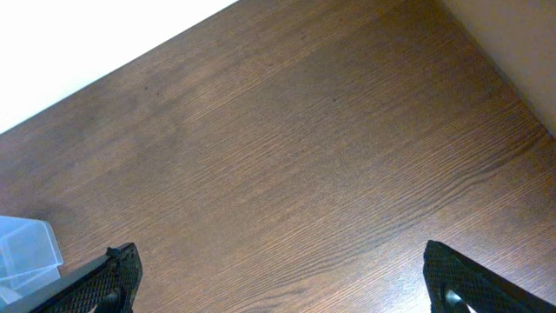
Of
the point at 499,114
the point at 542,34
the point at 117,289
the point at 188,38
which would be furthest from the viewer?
the point at 188,38

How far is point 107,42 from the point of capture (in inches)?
15.61

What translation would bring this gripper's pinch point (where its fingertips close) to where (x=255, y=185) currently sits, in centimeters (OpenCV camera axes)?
(-2.6, 0.6, 29.0)

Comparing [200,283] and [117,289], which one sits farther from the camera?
[200,283]

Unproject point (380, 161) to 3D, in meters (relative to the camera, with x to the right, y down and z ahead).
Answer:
(0.140, 0.008, 0.374)

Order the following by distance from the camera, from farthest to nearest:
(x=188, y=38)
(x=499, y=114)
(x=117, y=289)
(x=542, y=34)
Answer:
(x=188, y=38) > (x=499, y=114) > (x=542, y=34) > (x=117, y=289)

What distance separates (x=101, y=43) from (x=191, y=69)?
126mm

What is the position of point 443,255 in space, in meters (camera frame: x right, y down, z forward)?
(0.049, 0.029, 0.081)

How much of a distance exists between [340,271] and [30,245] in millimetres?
421

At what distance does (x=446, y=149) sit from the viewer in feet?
1.21

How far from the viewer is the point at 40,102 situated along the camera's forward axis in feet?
1.41

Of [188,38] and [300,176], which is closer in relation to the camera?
[300,176]

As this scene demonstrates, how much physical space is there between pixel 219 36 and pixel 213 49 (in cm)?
2.3

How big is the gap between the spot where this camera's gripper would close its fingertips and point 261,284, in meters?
0.29

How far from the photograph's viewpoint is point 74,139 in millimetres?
430

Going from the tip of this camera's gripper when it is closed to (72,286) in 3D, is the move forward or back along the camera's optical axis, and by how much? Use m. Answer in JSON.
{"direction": "back", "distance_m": 0.026}

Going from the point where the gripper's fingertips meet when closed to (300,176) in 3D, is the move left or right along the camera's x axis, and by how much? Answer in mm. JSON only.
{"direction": "right", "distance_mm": 33}

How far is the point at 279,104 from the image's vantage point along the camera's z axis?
40.7 centimetres

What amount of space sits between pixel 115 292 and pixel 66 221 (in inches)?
16.11

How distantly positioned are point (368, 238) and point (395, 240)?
0.03 m

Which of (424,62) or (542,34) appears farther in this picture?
(424,62)

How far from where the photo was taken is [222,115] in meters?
0.41

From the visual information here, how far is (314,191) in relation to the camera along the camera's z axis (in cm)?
37.4

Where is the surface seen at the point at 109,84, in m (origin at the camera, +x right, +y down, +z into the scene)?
(-0.265, -0.112, 0.446)

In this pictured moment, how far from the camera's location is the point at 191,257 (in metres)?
0.37

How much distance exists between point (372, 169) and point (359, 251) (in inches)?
4.16

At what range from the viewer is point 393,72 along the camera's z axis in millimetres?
400
